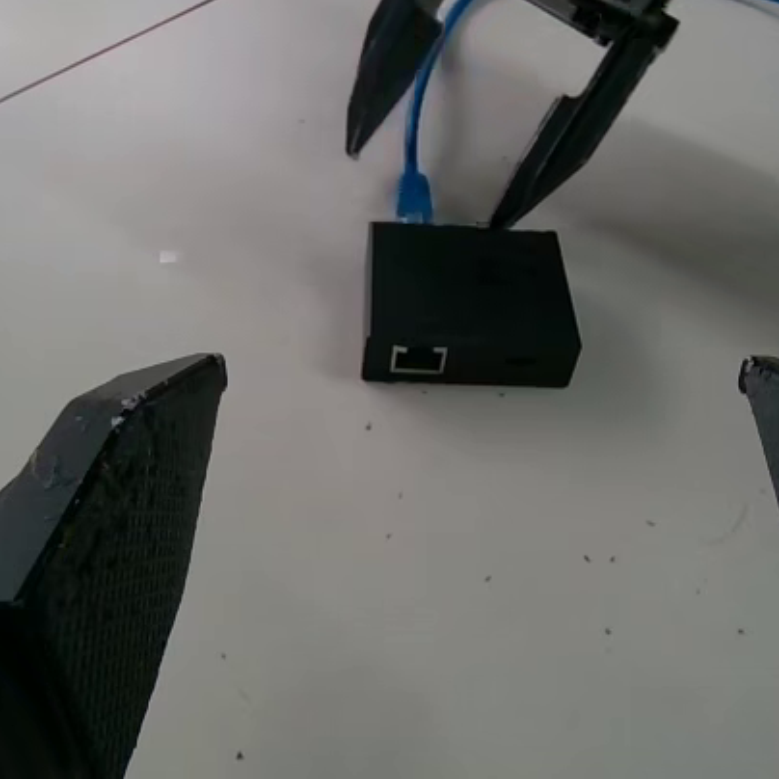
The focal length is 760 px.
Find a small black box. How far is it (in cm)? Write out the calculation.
Pixel: (467, 305)
Endpoints: (369, 301), (573, 309)
Apparent span = √((573 − 369)² + (309 − 301)²) = 204 px
True span ≈ 5.4 cm
Distance = focal length × true span ÷ apparent span = 760 × 5.4 ÷ 204 = 20.1 cm
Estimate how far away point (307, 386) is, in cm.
19.7
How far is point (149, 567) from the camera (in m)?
0.074
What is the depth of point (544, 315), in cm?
19.9
